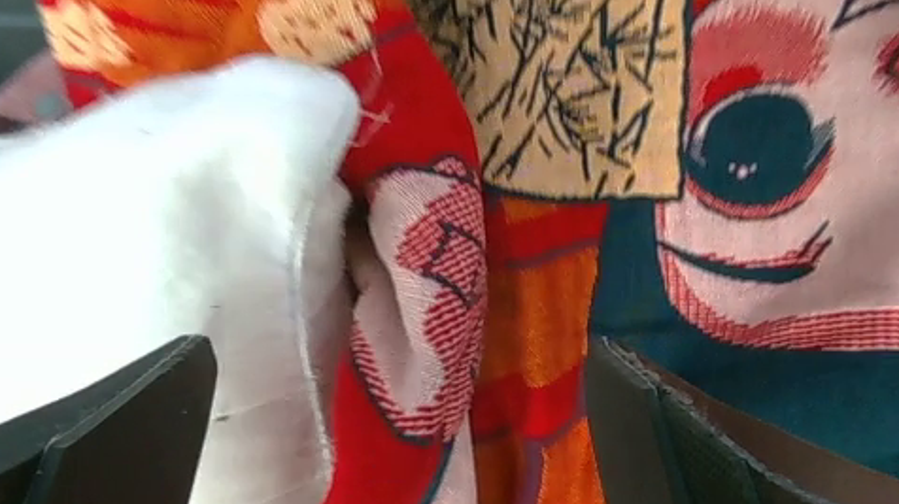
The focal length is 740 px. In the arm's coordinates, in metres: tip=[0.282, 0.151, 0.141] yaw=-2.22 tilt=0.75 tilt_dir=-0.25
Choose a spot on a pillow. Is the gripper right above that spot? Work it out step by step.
Pillow: pixel (48, 253)
Going straight down, the gripper lands at: (428, 328)
Error right in the picture ≈ -0.080 m
Error up in the picture ≈ 0.017 m
Picture right, in the arm's axes = (cos(yaw), sin(yaw)) = (cos(-2.22), sin(-2.22)) = (-0.605, -0.797)
Picture up, in the arm's axes = (-sin(yaw), cos(yaw)) = (0.797, -0.605)
Move = error right * picture right + error up * picture up = -0.080 * (-0.605, -0.797) + 0.017 * (0.797, -0.605) = (0.062, 0.053) m
Goal = tip + move = (0.282, 0.151) + (0.062, 0.053) = (0.344, 0.204) m
Distance to move = sqrt(0.062^2 + 0.053^2) = 0.082 m
Lined up (within 0.02 m)? 0.082 >= 0.02, so no
